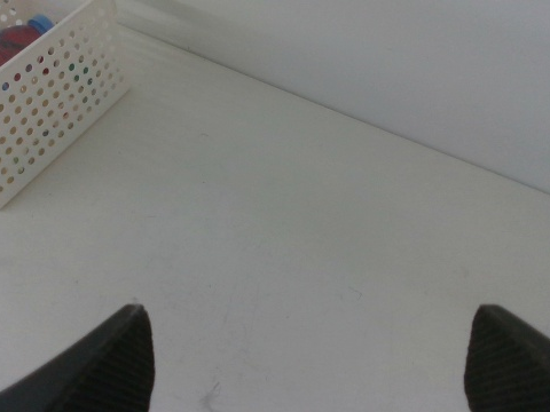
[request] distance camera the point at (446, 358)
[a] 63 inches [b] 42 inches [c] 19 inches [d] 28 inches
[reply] [c]
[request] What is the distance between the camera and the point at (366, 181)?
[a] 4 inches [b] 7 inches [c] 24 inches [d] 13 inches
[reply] [c]
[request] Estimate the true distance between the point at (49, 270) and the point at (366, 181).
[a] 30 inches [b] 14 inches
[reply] [b]
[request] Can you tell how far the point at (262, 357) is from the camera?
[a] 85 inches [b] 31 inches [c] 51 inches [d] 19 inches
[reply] [d]
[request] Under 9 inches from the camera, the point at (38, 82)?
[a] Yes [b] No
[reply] [b]
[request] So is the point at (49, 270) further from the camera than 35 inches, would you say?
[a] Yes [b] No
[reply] [b]
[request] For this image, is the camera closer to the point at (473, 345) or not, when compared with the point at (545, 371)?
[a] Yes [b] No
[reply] [b]
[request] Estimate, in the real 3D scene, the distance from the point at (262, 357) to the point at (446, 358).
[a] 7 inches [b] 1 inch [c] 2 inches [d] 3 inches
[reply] [a]
